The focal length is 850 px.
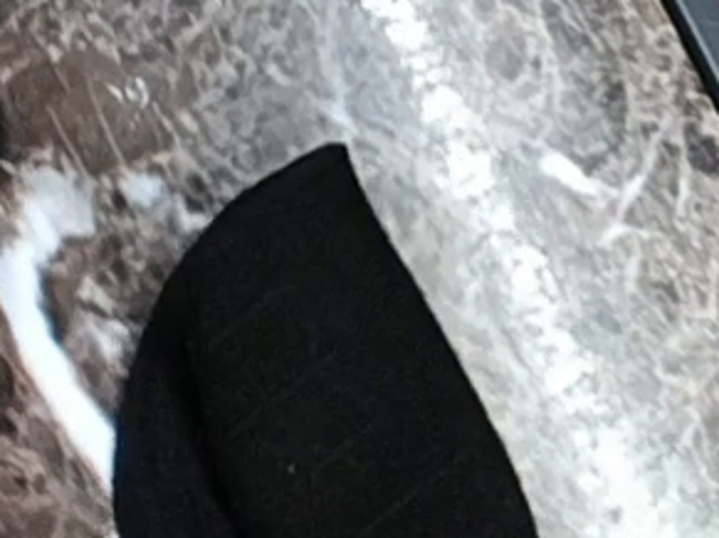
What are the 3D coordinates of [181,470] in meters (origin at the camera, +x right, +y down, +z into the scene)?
(-0.020, 0.023, 0.093)

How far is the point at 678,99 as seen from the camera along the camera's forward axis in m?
0.115

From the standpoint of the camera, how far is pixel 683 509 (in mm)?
109

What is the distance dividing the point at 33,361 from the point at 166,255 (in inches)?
0.87

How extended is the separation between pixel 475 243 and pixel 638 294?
0.024 meters

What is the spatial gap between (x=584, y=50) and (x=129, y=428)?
79mm

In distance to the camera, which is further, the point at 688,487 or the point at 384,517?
the point at 688,487

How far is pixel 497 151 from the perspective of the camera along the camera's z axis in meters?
0.111

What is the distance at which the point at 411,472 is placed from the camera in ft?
0.295

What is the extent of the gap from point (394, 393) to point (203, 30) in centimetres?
5.3

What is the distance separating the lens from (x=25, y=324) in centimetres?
10.2

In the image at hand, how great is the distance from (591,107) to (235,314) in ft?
0.186

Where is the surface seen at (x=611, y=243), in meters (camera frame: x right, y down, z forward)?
(0.034, -0.003, 0.112)

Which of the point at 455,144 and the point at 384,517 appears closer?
the point at 384,517

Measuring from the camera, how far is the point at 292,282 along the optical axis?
9.6 centimetres

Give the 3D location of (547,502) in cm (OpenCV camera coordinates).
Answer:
(2.4, 3.1, 10.7)

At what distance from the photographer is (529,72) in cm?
11.3

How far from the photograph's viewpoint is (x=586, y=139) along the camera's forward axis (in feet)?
0.369

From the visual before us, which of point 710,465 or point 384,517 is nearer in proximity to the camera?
point 384,517

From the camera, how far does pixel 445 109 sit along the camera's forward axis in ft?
0.363

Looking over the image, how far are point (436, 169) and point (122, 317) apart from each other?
45 millimetres
